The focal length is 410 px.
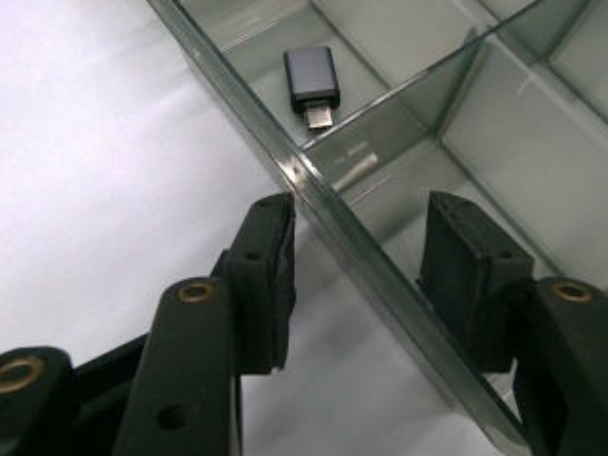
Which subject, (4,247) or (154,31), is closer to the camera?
(4,247)

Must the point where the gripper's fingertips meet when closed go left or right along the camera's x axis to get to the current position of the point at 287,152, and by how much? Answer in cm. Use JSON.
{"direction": "left", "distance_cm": 2.1}

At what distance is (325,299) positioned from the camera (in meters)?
0.107

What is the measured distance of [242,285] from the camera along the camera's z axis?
0.200 ft

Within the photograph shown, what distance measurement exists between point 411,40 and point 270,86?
0.045 m

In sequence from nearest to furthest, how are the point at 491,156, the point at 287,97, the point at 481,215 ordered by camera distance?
1. the point at 481,215
2. the point at 491,156
3. the point at 287,97

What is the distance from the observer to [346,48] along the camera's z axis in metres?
0.132

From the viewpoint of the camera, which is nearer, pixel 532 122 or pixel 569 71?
pixel 532 122

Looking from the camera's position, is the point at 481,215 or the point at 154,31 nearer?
the point at 481,215

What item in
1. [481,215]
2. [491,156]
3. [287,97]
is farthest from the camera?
[287,97]

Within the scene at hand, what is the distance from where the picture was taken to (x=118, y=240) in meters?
0.114

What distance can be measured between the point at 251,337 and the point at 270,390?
42mm

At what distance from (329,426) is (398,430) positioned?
16 millimetres

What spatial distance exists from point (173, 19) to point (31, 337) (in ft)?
0.274

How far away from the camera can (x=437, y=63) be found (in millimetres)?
80

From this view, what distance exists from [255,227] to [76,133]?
84 millimetres

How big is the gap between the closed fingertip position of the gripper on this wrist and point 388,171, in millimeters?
24

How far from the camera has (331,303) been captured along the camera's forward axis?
0.107 m

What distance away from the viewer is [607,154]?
73mm

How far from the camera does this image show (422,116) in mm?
101

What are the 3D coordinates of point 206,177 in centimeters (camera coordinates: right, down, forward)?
(-2.8, -1.4, 11.9)

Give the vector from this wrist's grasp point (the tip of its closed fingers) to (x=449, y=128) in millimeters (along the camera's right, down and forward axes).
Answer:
(22, -34, 0)

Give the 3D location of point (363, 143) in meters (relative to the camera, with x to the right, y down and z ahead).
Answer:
(0.014, -0.019, 0.092)

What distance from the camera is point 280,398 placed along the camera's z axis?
0.100 metres

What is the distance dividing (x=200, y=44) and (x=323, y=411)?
0.086 meters

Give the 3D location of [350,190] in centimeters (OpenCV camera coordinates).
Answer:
(1.3, -1.0, 11.5)

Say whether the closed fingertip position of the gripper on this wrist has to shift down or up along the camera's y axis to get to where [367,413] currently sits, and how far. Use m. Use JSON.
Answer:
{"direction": "down", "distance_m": 0.038}
